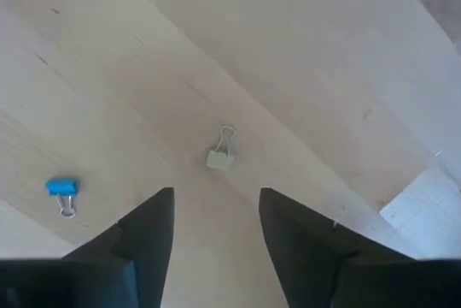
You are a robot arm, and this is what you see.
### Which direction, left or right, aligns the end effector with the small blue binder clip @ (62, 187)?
left

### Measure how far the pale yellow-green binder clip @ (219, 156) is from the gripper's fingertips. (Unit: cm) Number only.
5.4

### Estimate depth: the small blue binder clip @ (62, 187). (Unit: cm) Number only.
15.8

